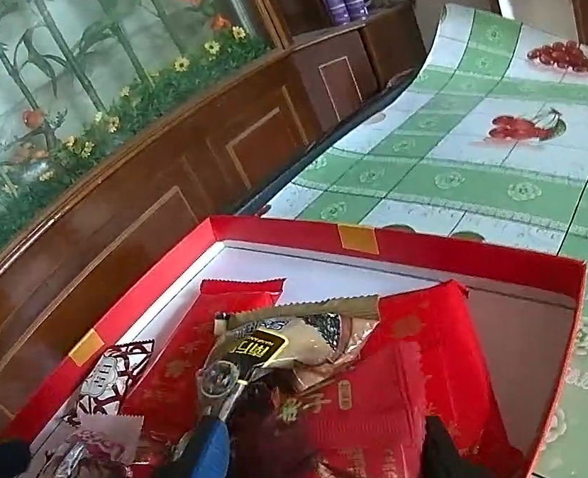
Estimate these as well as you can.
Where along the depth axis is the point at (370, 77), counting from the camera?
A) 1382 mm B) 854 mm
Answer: A
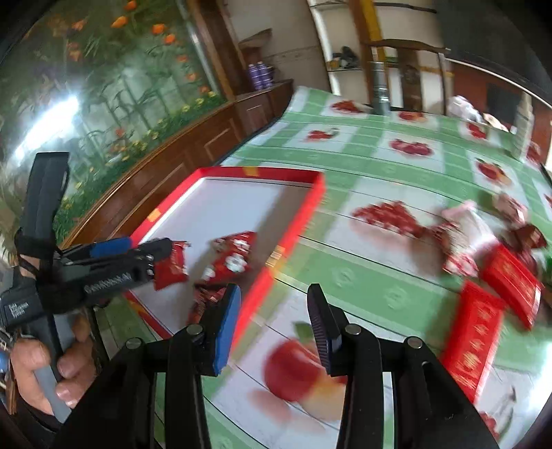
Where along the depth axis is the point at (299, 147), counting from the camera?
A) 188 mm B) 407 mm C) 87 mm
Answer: B
